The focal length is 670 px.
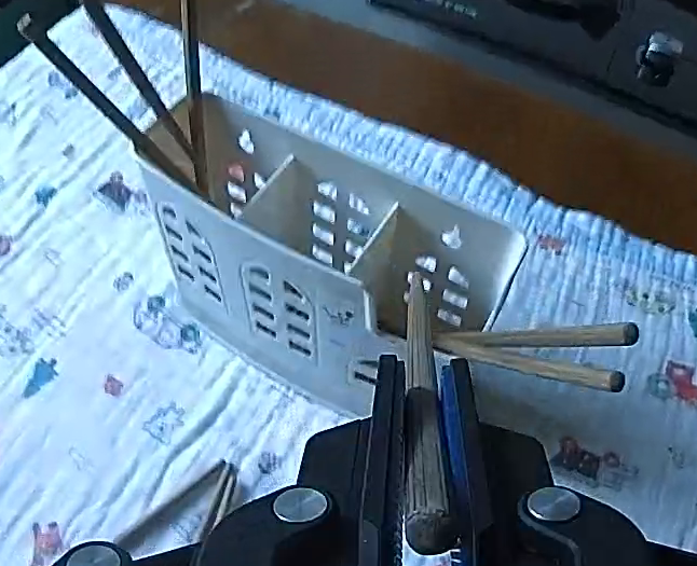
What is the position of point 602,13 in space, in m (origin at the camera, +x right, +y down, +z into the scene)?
(0.295, -0.313, 0.691)

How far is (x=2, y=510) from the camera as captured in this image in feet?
1.129

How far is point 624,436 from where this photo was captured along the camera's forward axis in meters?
0.391

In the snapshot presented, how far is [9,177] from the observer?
489 mm

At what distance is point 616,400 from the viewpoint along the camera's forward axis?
1.332 ft

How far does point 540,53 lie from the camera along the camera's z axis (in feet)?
2.085

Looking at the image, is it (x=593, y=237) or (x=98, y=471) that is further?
(x=593, y=237)

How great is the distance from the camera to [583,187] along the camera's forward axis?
51.8 centimetres

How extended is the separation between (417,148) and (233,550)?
474 millimetres

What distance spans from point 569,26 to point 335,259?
0.462 metres

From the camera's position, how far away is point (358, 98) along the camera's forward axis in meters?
0.560

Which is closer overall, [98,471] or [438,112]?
[98,471]

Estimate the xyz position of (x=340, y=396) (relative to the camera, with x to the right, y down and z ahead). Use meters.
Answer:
(-0.005, 0.066, 0.383)

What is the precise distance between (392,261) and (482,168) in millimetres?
213

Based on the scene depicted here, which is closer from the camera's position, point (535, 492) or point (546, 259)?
point (535, 492)

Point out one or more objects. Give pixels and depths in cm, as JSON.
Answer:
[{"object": "holder", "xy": [330, 276], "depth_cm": 28.3}]

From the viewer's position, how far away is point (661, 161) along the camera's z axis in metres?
0.546

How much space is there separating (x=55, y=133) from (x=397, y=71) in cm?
31.1
